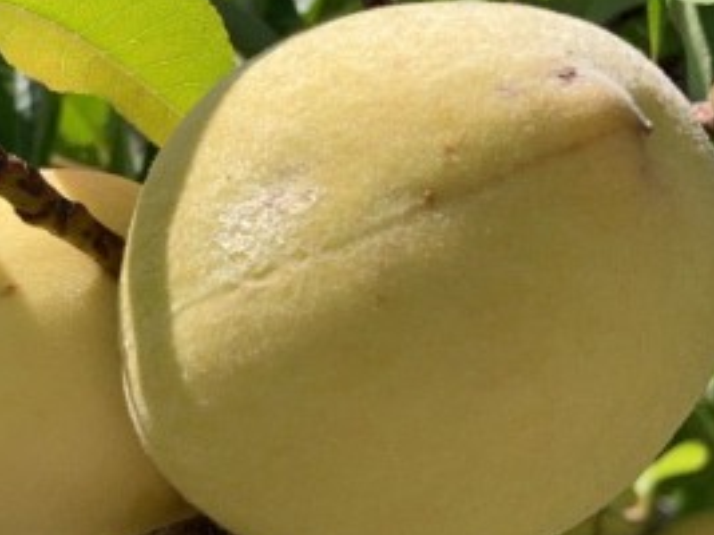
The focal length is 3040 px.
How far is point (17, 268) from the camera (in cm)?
39.2
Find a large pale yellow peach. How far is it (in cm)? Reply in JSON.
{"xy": [423, 284], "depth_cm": 34.4}
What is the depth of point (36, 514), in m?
0.381
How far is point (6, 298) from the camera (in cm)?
38.8
